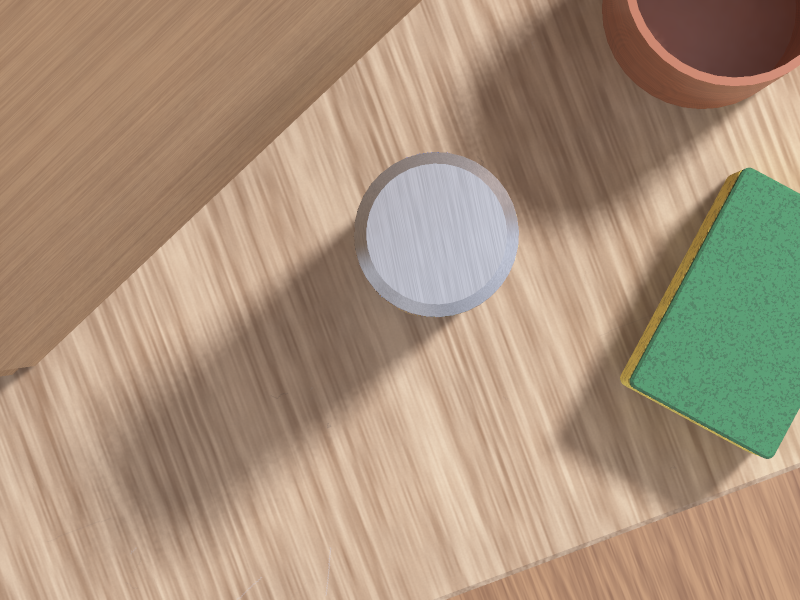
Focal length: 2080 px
[request] What's the camera depth reading for the sponge located at [731, 320]? Tell me briefly.
[reply] Around 0.759m.
[request] Which of these two is further from the camera: the can located at [436, 234], the spot at [145, 116]? Answer in a sentence.
[reply] The can located at [436, 234] lies farther out.
[request] Estimate how far from the lens the spot at [765, 79] is. Tell me briefly.
[reply] 0.719m, roughly.
